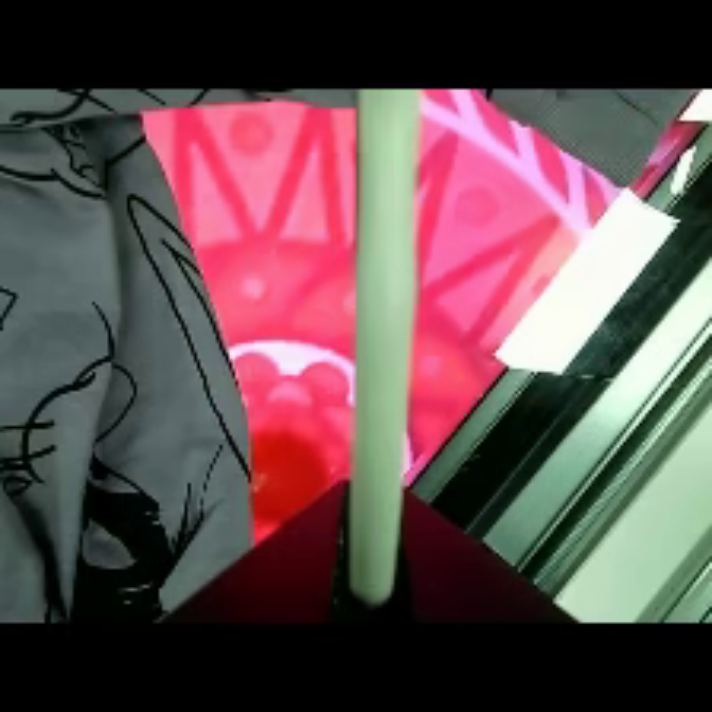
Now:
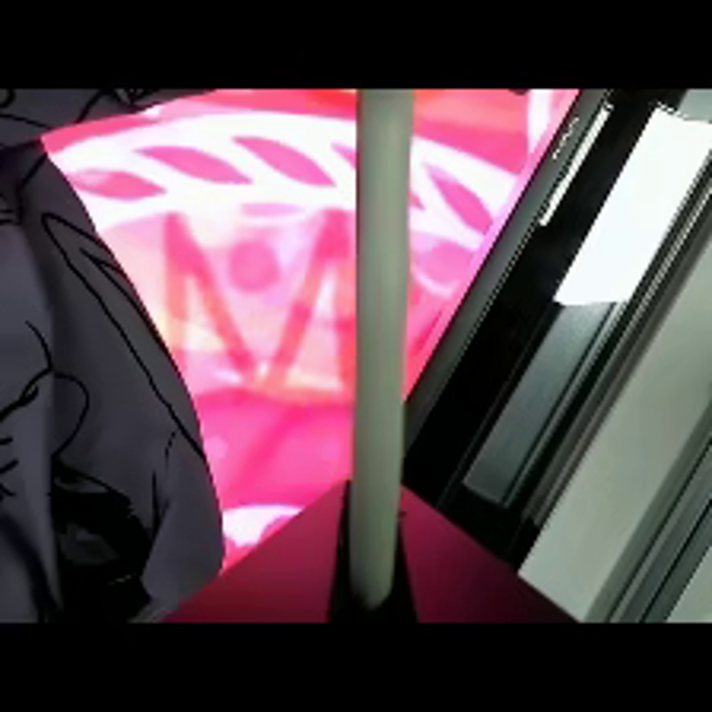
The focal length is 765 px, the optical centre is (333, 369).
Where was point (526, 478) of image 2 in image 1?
[545, 545]
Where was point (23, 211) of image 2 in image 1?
[110, 188]
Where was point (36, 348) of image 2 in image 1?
[101, 333]
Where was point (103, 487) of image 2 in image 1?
[133, 489]
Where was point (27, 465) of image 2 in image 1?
[64, 454]
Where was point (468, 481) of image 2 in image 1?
[490, 539]
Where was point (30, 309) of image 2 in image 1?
[101, 292]
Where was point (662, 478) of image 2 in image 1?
[675, 566]
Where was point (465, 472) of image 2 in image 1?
[488, 529]
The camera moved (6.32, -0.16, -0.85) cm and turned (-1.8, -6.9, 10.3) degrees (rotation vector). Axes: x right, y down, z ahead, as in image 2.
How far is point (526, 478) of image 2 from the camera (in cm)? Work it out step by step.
In image 1: (545, 545)
Lens distortion: small
Corrected for the turn = (545, 545) rotated by (1.8, 6.9, -10.3) degrees = (674, 477)
Disparity in x = 674 - 526 = 148 px
Pixels from centre = 674 - 333 = 341 px
Depth = (focal length * move right - pixels from centre * move ahead) / disparity = (765 * 6.32 - 341 * (-0.85)) / 148 = (4834.8 - (-289.85)) / 148 = 5124.65 / 148 = 34.6 cm
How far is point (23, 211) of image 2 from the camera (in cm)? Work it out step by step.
In image 1: (110, 188)
Lens distortion: small
Corrected for the turn = (110, 188) rotated by (1.8, 6.9, -10.3) degrees = (175, 202)
Disparity in x = 175 - 23 = 152 px
Pixels from centre = 175 - 333 = -158 px
Depth = (focal length * move right - pixels from centre * move ahead) / disparity = (765 * 6.32 - (-158) * (-0.85)) / 152 = (4834.8 - 134.3) / 152 = 4700.5 / 152 = 30.9 cm
